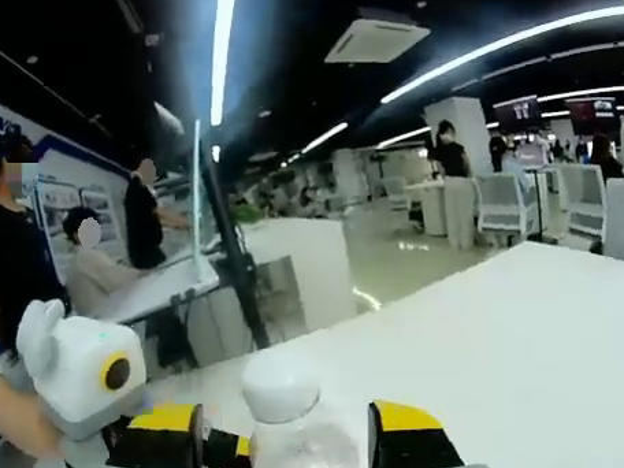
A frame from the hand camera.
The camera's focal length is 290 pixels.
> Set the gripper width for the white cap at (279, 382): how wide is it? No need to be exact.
~31 mm
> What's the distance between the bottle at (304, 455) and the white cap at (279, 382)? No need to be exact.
~38 mm
